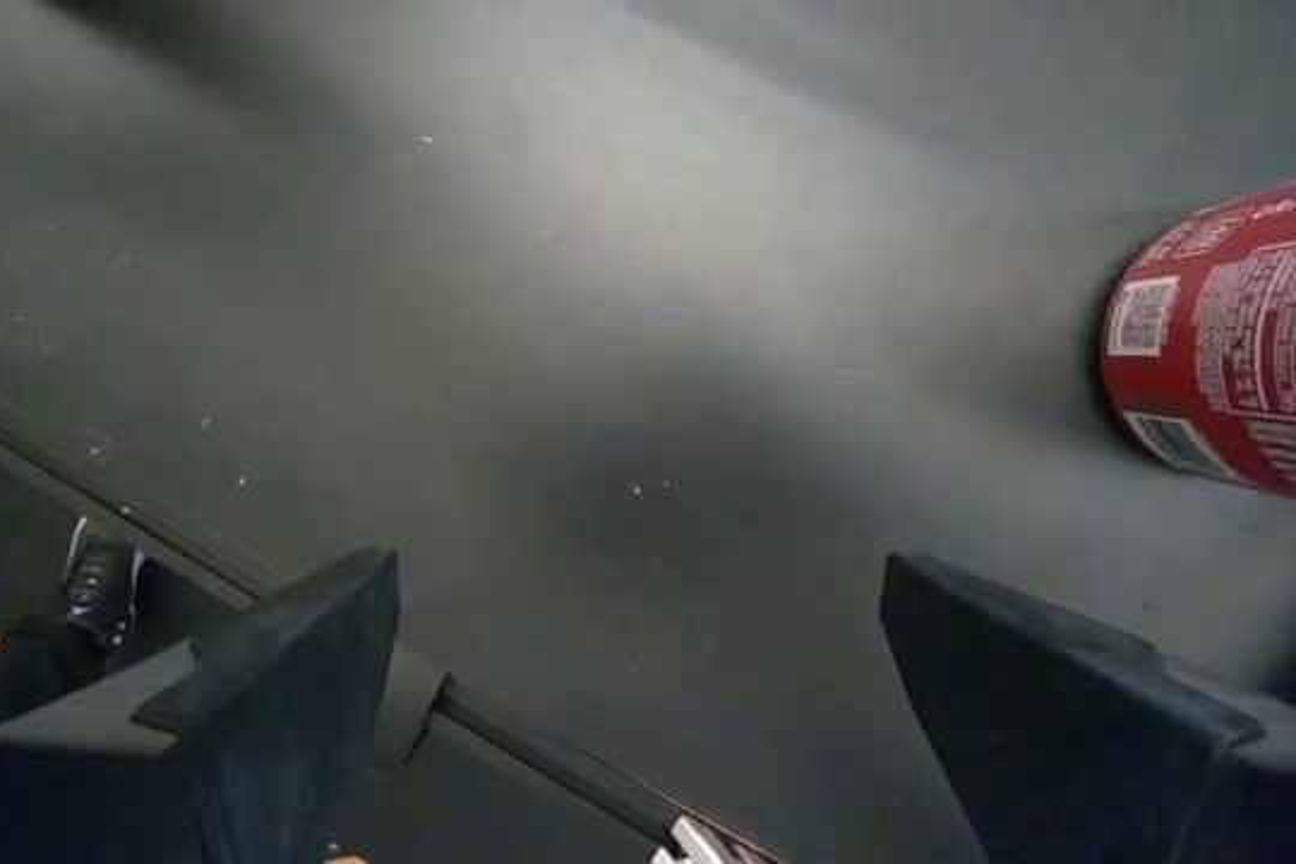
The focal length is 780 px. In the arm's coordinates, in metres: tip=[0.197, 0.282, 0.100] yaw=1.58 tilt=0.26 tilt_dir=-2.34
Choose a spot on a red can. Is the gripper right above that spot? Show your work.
Red can: at (1220, 320)
Spot straight below the gripper: (679, 439)
Error right in the image ≈ 0.100 m
Error up in the image ≈ 0.034 m
Image right, in the arm's axes = (cos(yaw), sin(yaw)) = (cos(1.58), sin(1.58)) = (-0.009, 1.000)
Image up, in the arm's axes = (-sin(yaw), cos(yaw)) = (-1.000, -0.009)
Move = error right × image right + error up × image up = 0.100 × (-0.009, 1.000) + 0.034 × (-1.000, -0.009) = (-0.035, 0.100) m
New position = tip + move = (0.197, 0.282) + (-0.035, 0.100) = (0.162, 0.382) m
Length of the move = √((-0.035)² + 0.100²) = 0.106 m
Lined up (within 0.02 m)? 0.106 ≥ 0.02, so no
